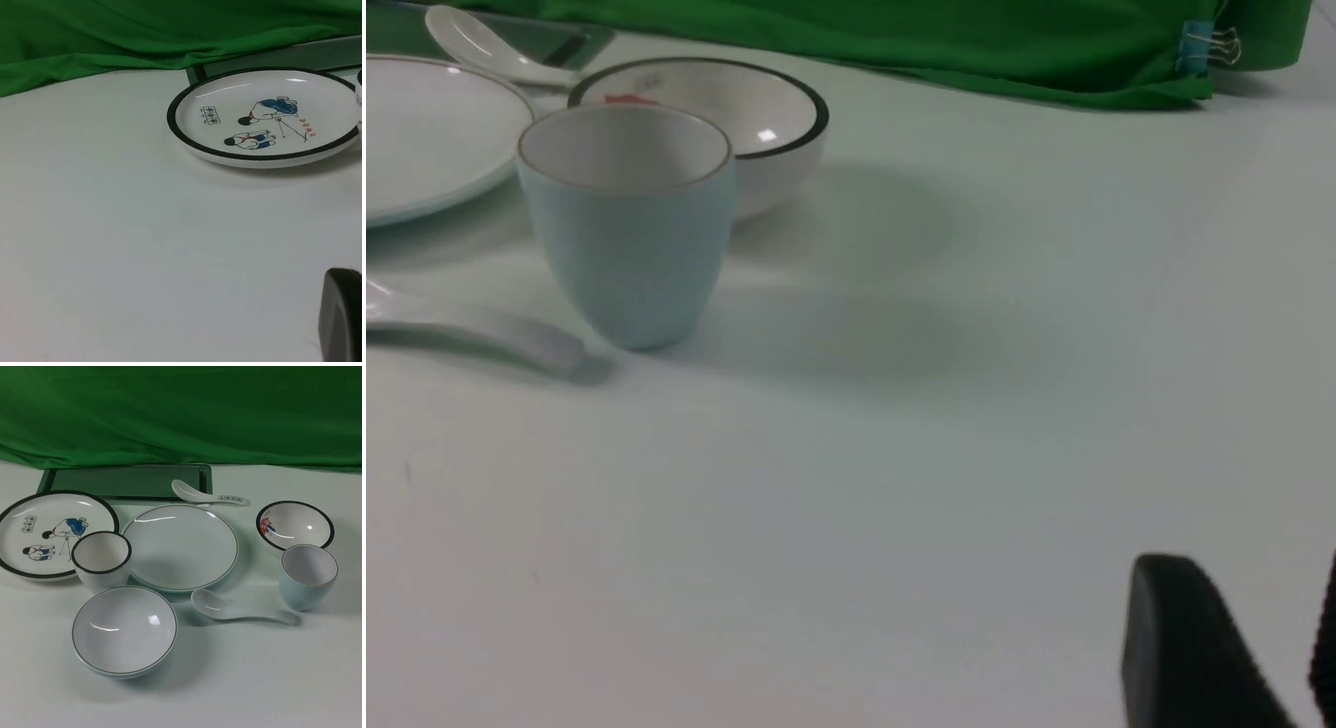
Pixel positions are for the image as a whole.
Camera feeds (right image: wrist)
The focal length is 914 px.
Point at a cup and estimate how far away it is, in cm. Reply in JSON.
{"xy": [625, 233], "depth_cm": 30.7}
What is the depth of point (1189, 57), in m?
0.604
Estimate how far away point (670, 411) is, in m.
0.324
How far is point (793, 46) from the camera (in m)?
0.610
